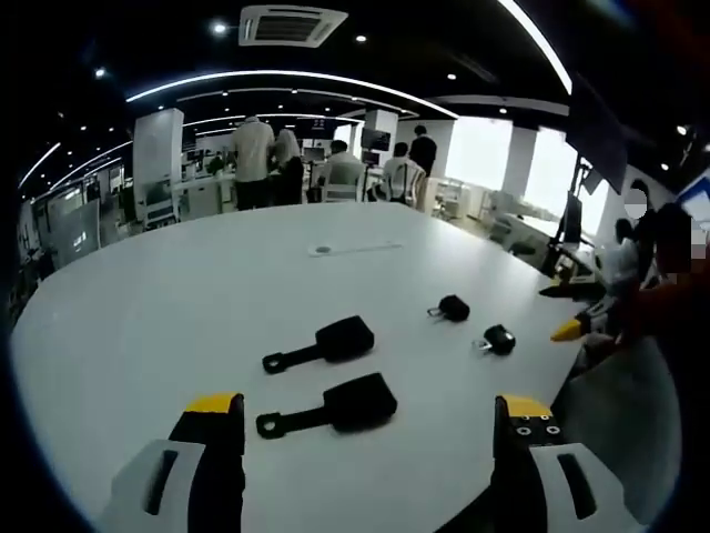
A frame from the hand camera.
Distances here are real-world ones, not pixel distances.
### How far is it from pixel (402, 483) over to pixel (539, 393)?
26.2 cm

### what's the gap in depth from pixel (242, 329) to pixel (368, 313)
7.5 cm

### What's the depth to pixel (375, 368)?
31.3 cm

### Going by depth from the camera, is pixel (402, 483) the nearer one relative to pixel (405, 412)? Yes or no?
yes

